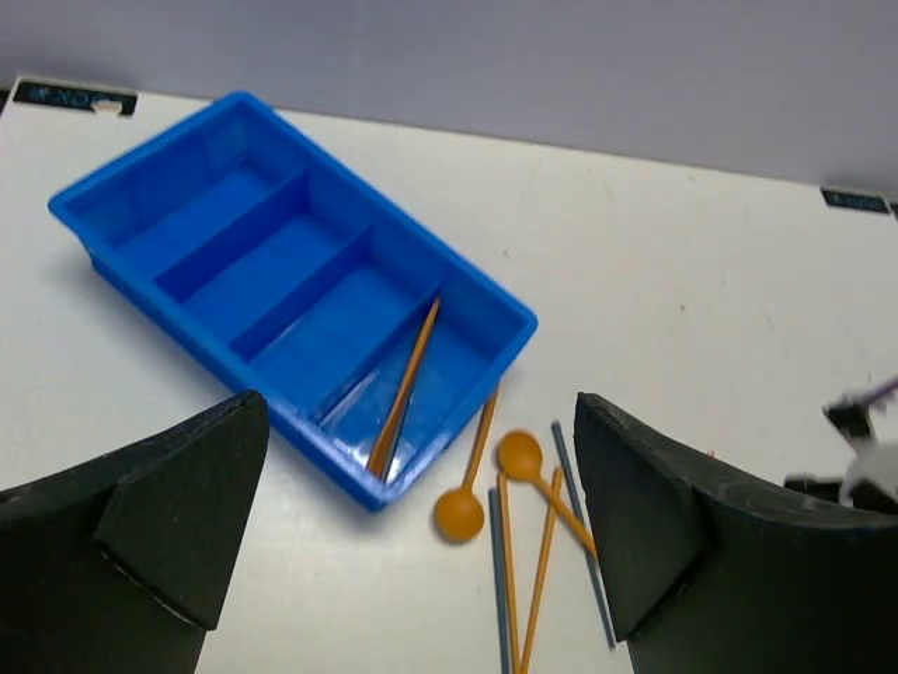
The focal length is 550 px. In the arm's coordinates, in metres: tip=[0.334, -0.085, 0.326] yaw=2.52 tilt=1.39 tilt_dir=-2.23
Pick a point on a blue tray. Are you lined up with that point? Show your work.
Blue tray: pixel (247, 287)
Spot straight below the gripper: (336, 556)
Gap right in the picture ≈ -0.102 m
Gap up in the picture ≈ 0.225 m
Picture right, in the arm's axes = (cos(yaw), sin(yaw)) = (cos(2.52), sin(2.52)) = (-0.813, 0.582)
Picture up, in the arm's axes = (-sin(yaw), cos(yaw)) = (-0.582, -0.813)
Move = gap right · picture right + gap up · picture up = -0.102 · (-0.813, 0.582) + 0.225 · (-0.582, -0.813) = (-0.048, -0.242) m
Target = tip + move = (0.334, -0.085) + (-0.048, -0.242) = (0.286, -0.327) m
Length of the move = √((-0.048)² + (-0.242)²) = 0.247 m
Lined up (within 0.02 m)? 0.247 ≥ 0.02, so no
